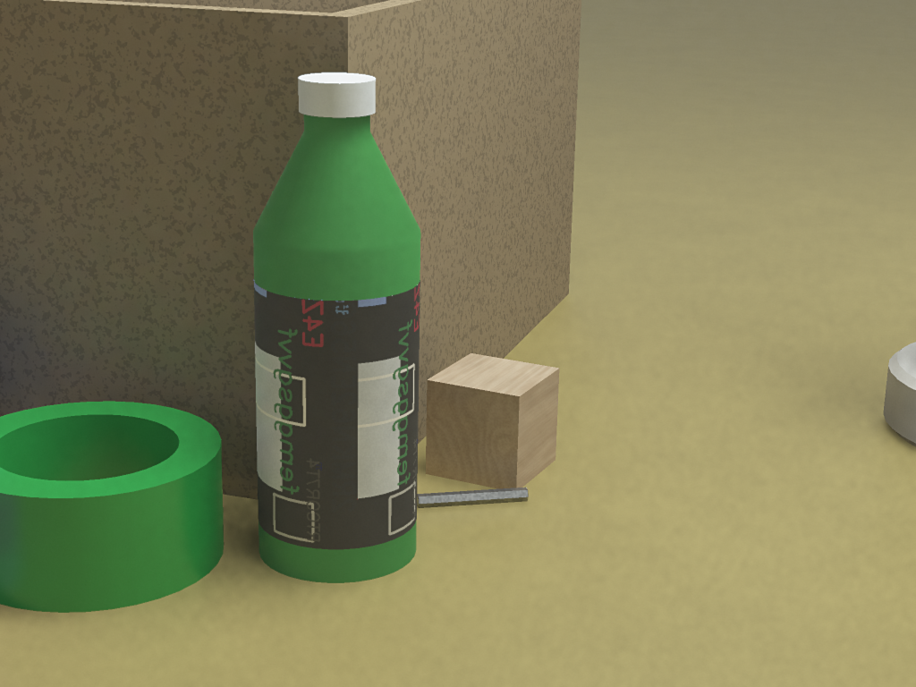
Depth estimate for the block at (491, 421), please. (Unit: inches) No need to be exact. Say it as you would aloud.
twenty-nine inches

Depth estimate for the bottle at (336, 349), please. (Unit: inches) No need to be exact. Say it as you would aloud.
twenty-four inches

Depth estimate for point (117, 604), please. (Unit: inches) No need to be exact. Say it as you would aloud.
twenty-four inches

Depth estimate for point (737, 359), please. (Unit: inches) No need to be exact. Say it as you would aloud.
thirty-seven inches

Depth estimate for point (319, 278), please. (Unit: inches) No need to be exact. Say it as you would aloud.
twenty-four inches

Depth estimate for point (570, 192), please. (Unit: inches) No need to be exact. Say it as you would aloud.
forty-one inches

Find the distance between point (439, 406) and the camera. (Unit: inches) No need to be exact. Say it as you would aloud.
twenty-nine inches

